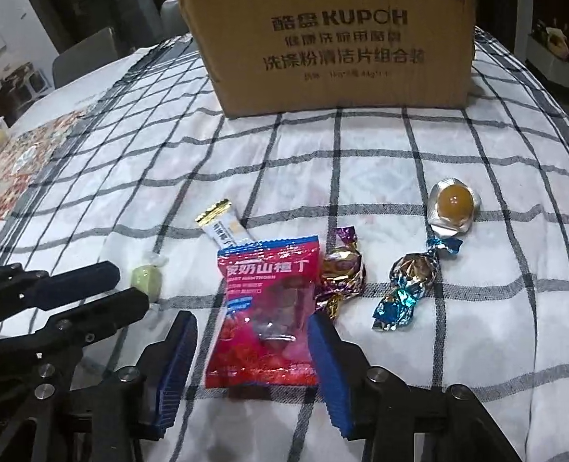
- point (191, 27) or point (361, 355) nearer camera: point (361, 355)
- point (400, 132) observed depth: 8.7 inches
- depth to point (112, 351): 6.0 inches
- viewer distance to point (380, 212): 7.1 inches
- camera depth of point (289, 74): 8.9 inches
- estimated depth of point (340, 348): 3.6 inches
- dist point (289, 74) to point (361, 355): 8.7 inches
